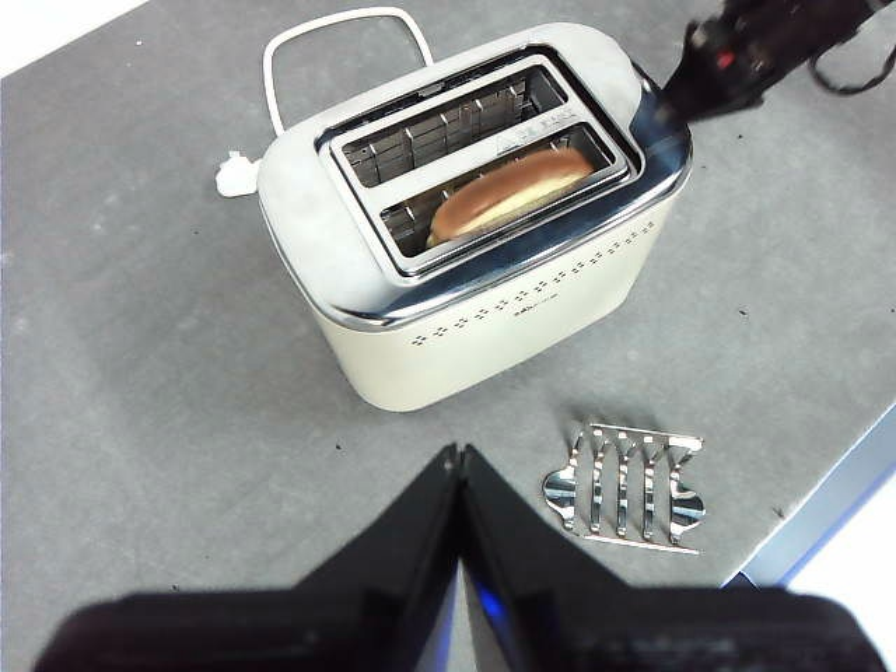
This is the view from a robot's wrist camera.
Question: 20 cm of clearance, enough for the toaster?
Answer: no

